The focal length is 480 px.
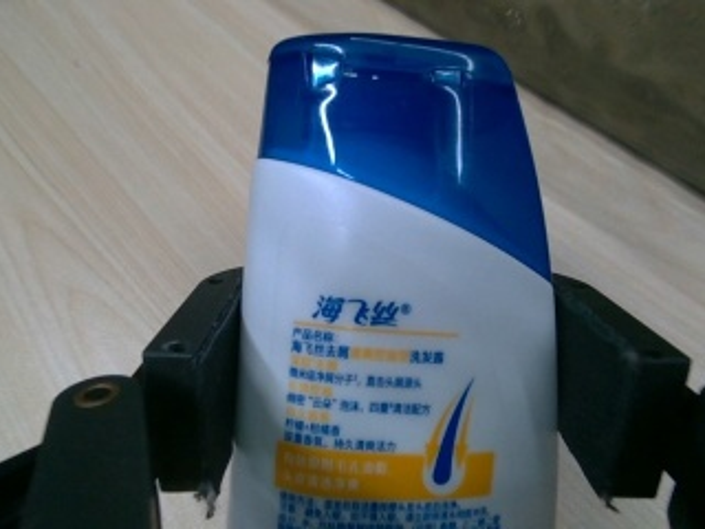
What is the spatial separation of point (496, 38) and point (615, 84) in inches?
1.90

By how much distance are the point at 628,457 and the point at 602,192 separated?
12.5 centimetres

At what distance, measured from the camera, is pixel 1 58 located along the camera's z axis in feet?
0.747

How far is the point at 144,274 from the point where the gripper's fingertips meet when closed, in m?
0.103

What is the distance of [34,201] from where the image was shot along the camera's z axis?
0.191 m

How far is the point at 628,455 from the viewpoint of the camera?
7.0cm

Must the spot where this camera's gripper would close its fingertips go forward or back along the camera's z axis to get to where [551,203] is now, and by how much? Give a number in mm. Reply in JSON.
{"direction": "forward", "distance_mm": 60}

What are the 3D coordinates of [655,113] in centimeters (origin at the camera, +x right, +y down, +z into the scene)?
(10.0, -5.0, 15.9)

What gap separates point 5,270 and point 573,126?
0.224 m

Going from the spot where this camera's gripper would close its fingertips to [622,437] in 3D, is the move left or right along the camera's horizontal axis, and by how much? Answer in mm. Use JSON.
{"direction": "right", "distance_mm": 33}

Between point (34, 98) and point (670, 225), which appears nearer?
point (670, 225)

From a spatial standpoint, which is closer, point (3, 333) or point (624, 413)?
point (624, 413)

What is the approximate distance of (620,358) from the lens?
69mm

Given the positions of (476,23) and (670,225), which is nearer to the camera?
(670,225)

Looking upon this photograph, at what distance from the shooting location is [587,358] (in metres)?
0.077

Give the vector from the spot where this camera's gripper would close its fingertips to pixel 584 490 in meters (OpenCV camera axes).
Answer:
(0.057, 0.055, 0.018)

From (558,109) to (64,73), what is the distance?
21.9 centimetres

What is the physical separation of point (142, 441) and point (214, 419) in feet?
0.060

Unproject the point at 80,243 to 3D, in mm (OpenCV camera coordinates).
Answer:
(-104, -8, 181)

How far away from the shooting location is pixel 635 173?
17.5 cm

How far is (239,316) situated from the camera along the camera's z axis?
0.085 m

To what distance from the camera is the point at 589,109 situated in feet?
0.583

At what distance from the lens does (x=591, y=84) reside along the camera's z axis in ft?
0.555

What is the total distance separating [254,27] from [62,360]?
0.164 m

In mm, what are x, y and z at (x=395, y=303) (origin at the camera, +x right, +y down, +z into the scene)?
(7, 6, 73)

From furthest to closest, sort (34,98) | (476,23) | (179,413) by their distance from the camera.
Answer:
1. (34,98)
2. (476,23)
3. (179,413)

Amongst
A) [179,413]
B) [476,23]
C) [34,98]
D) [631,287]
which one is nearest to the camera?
[179,413]
